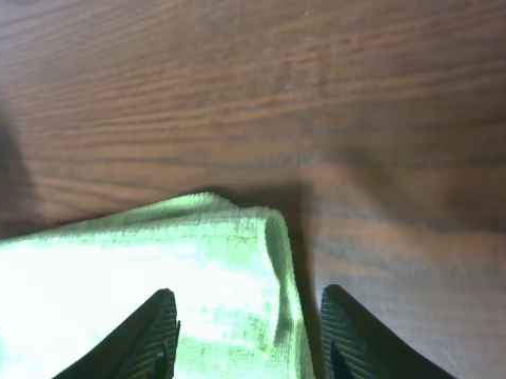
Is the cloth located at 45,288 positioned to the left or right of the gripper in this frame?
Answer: left
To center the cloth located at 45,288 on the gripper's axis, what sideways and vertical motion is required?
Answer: left by 5.2 inches, down by 3.3 inches
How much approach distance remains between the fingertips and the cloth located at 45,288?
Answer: 4.2 inches
